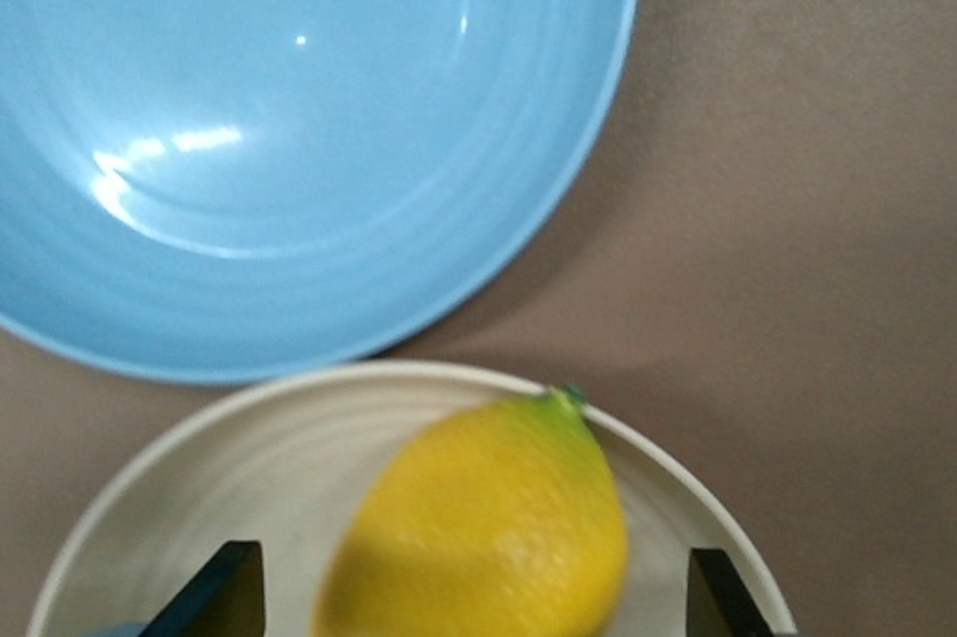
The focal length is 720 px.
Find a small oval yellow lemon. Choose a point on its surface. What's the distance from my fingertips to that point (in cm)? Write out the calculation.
Where the fingertips would meet: pixel (477, 582), depth ≈ 16.4 cm
Small oval yellow lemon: pixel (474, 591), depth ≈ 13.2 cm
Forward = object depth - fingertip depth = 13.2 - 16.4 = -3.2 cm
Right of the fingertips ≈ 0.2 cm
Down from the fingertips ≈ -1.1 cm
Straight-line distance = √(forward² + right² + down²) = √((-3.2)² + 0.2² + (-1.1)²) = 3.4 cm
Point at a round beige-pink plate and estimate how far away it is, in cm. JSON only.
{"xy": [277, 470], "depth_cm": 17.8}
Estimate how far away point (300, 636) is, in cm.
18.7
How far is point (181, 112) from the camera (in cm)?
17.7
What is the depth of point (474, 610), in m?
0.131
